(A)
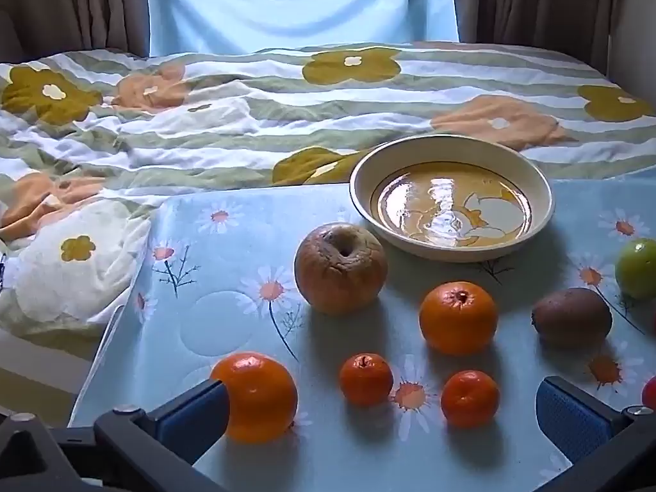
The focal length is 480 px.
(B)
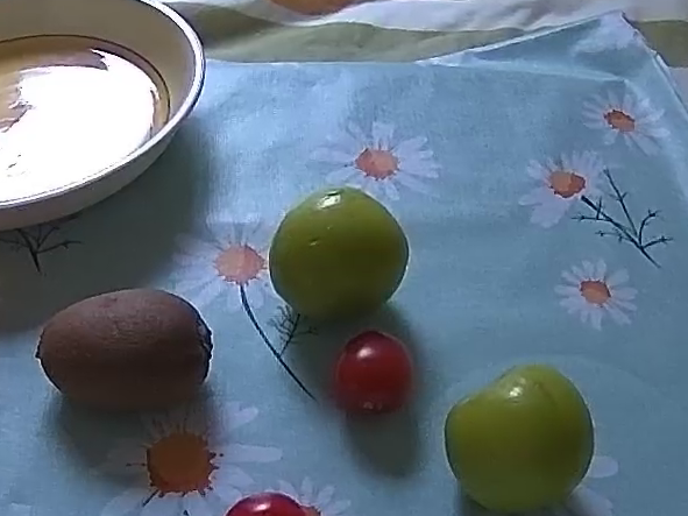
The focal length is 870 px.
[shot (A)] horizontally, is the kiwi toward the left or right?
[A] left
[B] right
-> [B] right
